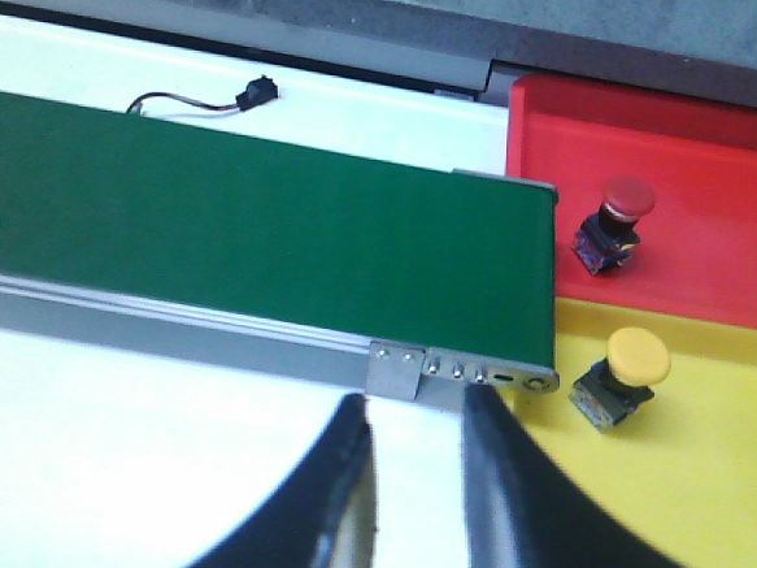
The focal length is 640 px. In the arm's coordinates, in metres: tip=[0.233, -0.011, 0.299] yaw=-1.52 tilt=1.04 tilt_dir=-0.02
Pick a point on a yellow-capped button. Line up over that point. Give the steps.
Yellow-capped button: at (618, 372)
Where the gripper would land: below the image
Gap right in the image ≈ 0.138 m
Gap up in the image ≈ 0.137 m
Image right, in the arm's axes = (cos(yaw), sin(yaw)) = (cos(-1.52), sin(-1.52)) = (0.051, -0.999)
Image up, in the arm's axes = (-sin(yaw), cos(yaw)) = (0.999, 0.051)
Move = gap right * image right + gap up * image up = 0.138 * (0.051, -0.999) + 0.137 * (0.999, 0.051) = (0.144, -0.131) m
Goal = tip + move = (0.233, -0.011) + (0.144, -0.131) = (0.377, -0.142) m
Length of the move = sqrt(0.144^2 + (-0.131)^2) = 0.195 m
Lined up to begin with (within 0.02 m)? 0.195 >= 0.02, so no
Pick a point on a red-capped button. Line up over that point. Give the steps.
Red-capped button: at (613, 221)
Where the gripper would land: below the image
Gap right in the image ≈ 0.165 m
Gap up in the image ≈ 0.266 m
Image right, in the arm's axes = (cos(yaw), sin(yaw)) = (cos(-1.52), sin(-1.52)) = (0.051, -0.999)
Image up, in the arm's axes = (-sin(yaw), cos(yaw)) = (0.999, 0.051)
Move = gap right * image right + gap up * image up = 0.165 * (0.051, -0.999) + 0.266 * (0.999, 0.051) = (0.274, -0.151) m
Goal = tip + move = (0.233, -0.011) + (0.274, -0.151) = (0.507, -0.162) m
Length of the move = sqrt(0.274^2 + (-0.151)^2) = 0.313 m
Lined up to begin with (within 0.02 m)? 0.313 >= 0.02, so no
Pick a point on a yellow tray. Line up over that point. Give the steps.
Yellow tray: at (727, 486)
Where the gripper would land: below the image
Gap right in the image ≈ 0.226 m
Gap up in the image ≈ 0.099 m
Image right, in the arm's axes = (cos(yaw), sin(yaw)) = (cos(-1.52), sin(-1.52)) = (0.051, -0.999)
Image up, in the arm's axes = (-sin(yaw), cos(yaw)) = (0.999, 0.051)
Move = gap right * image right + gap up * image up = 0.226 * (0.051, -0.999) + 0.099 * (0.999, 0.051) = (0.110, -0.221) m
Goal = tip + move = (0.233, -0.011) + (0.110, -0.221) = (0.343, -0.232) m
Length of the move = sqrt(0.110^2 + (-0.221)^2) = 0.247 m
Lined up to begin with (within 0.02 m)? 0.247 >= 0.02, so no
